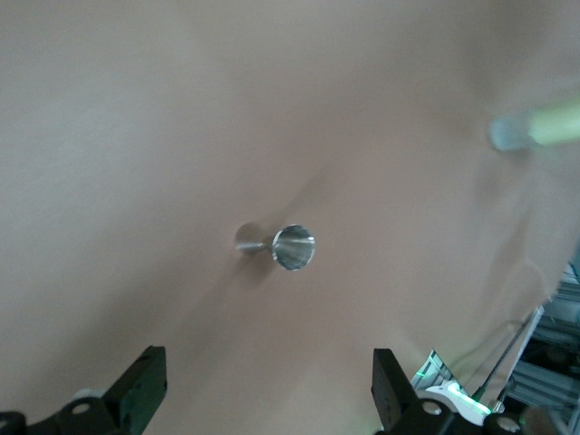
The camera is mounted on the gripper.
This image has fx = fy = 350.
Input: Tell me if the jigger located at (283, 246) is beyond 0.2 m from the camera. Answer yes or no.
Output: Yes
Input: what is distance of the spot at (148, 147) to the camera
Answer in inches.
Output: 15 in
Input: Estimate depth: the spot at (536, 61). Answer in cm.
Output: 80 cm
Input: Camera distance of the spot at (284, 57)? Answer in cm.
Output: 48 cm
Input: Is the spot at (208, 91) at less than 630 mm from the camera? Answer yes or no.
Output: Yes
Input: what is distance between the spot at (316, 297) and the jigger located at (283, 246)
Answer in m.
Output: 0.17 m
